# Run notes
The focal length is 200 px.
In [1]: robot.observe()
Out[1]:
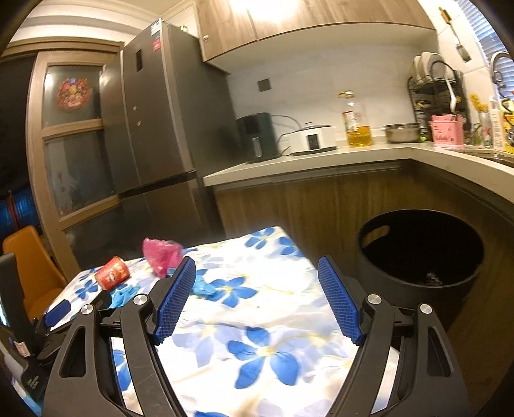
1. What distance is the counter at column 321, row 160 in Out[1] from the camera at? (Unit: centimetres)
77.1 cm
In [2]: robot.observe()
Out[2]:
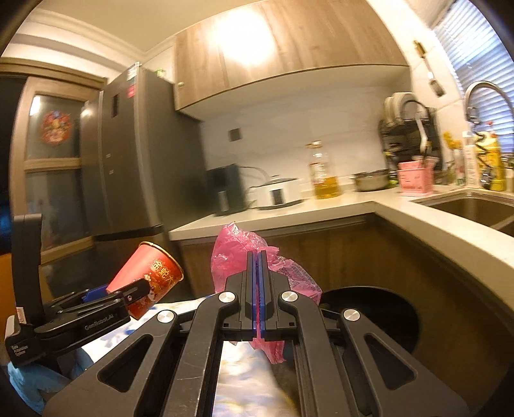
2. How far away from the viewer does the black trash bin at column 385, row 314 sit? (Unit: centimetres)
26.9 cm
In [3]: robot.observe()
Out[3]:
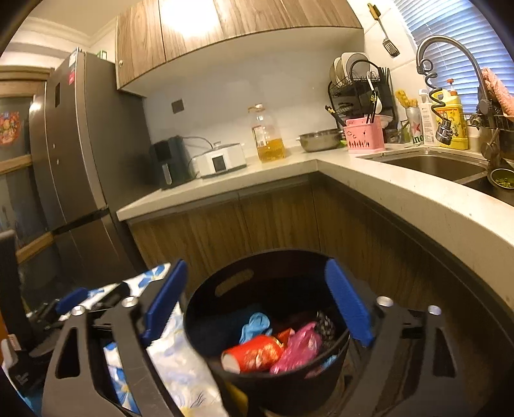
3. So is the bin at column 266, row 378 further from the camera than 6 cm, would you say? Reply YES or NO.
YES
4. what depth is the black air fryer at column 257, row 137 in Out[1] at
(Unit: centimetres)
112.9 cm
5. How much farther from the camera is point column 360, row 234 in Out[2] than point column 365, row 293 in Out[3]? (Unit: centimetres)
68.0 cm
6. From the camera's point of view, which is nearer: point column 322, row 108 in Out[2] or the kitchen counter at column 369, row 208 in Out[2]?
the kitchen counter at column 369, row 208 in Out[2]
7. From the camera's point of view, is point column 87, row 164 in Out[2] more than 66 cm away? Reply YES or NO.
YES
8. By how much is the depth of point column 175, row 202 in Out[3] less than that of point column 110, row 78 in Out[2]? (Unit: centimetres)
37.9 cm
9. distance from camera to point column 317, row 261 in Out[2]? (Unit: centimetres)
82.4 cm
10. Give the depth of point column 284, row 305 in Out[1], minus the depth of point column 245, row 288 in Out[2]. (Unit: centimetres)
18.3 cm
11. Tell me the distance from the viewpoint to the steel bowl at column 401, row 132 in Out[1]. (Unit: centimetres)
84.4 cm
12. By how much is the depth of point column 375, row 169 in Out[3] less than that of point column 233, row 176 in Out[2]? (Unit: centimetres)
87.5 cm
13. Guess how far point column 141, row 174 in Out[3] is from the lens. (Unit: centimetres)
111.4 cm
